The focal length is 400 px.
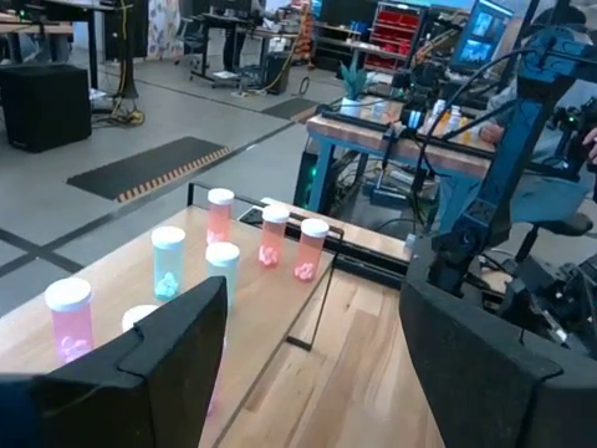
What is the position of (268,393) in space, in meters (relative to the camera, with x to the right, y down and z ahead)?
(-0.035, 0.195, 0.458)

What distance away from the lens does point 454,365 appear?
0.08 m

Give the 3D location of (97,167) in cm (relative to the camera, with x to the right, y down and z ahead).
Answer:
(-149.3, -42.0, 293.2)

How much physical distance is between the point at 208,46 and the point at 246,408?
20.581 ft

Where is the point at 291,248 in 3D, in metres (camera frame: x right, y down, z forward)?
(-0.008, 0.028, 0.462)

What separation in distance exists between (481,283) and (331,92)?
576.2cm

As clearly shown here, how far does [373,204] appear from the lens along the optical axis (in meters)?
2.84

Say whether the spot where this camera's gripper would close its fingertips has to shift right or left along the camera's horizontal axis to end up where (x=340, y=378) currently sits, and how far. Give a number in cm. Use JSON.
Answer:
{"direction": "right", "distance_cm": 4.5}

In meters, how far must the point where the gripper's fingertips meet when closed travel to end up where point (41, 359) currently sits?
0.26

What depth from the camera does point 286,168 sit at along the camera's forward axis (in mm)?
3543

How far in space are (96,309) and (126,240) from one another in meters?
2.01

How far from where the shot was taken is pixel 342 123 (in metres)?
1.77

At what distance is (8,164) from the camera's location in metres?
2.72

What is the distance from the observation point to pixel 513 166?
1.828 feet

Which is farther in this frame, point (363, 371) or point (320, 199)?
point (320, 199)

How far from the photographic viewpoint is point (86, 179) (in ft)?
9.00

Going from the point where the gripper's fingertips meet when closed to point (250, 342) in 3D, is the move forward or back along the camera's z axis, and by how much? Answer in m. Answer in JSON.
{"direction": "forward", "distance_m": 0.213}

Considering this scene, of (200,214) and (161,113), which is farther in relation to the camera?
(161,113)

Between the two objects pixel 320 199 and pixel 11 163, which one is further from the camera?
pixel 11 163

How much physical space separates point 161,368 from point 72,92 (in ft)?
11.98

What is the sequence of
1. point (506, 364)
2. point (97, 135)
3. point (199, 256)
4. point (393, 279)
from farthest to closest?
point (97, 135), point (393, 279), point (199, 256), point (506, 364)

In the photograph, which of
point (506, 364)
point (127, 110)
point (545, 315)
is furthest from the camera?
point (127, 110)

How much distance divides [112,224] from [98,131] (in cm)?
170.6

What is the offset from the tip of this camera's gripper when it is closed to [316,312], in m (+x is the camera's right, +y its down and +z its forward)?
(0.020, 0.112, 0.489)

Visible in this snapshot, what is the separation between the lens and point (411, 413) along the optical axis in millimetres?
469

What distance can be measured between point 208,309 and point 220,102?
5.38m

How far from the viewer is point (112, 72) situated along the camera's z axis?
4.64 meters
